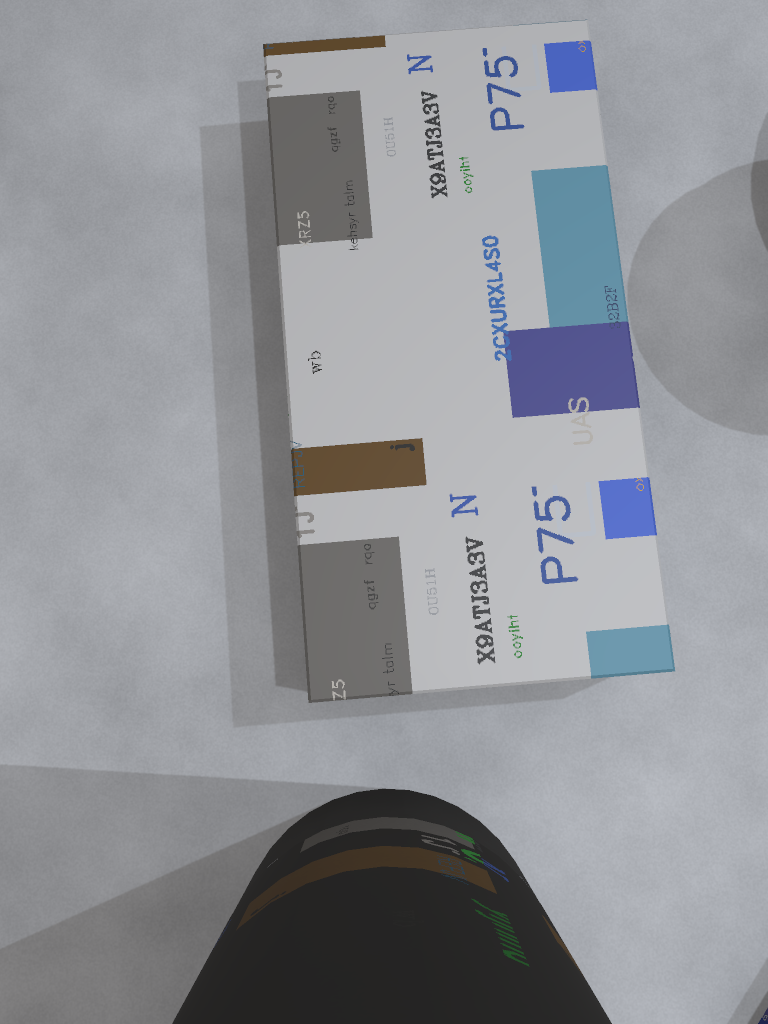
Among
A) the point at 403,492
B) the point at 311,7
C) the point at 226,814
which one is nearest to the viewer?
the point at 403,492

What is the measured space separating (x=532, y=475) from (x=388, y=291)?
2.56 inches

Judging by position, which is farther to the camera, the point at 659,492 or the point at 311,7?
the point at 311,7

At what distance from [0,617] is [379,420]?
0.13 m

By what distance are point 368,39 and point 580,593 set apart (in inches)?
6.73

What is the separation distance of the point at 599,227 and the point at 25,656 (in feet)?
0.69

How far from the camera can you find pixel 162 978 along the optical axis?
0.786ft

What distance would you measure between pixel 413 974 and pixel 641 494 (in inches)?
5.74

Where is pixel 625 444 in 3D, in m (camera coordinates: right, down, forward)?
(0.065, -0.018, 0.225)

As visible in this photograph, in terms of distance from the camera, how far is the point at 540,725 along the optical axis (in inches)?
9.85

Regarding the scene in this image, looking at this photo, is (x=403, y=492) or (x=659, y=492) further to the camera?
(x=659, y=492)

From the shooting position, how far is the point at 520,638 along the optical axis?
0.22 meters

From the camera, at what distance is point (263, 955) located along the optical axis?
13.1 centimetres

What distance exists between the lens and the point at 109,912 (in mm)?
242

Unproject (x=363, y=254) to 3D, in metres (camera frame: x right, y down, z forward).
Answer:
(-0.006, -0.072, 0.234)

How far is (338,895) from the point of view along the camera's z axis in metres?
0.15

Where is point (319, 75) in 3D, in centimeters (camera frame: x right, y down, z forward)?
(-1.9, -12.7, 24.2)

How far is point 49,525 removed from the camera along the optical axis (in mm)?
259

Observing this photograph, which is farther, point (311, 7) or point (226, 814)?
point (311, 7)

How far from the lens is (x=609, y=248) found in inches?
9.21

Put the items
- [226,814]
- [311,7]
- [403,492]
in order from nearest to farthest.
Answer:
[403,492], [226,814], [311,7]

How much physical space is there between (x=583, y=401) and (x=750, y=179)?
0.379ft

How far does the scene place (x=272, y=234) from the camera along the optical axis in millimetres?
273
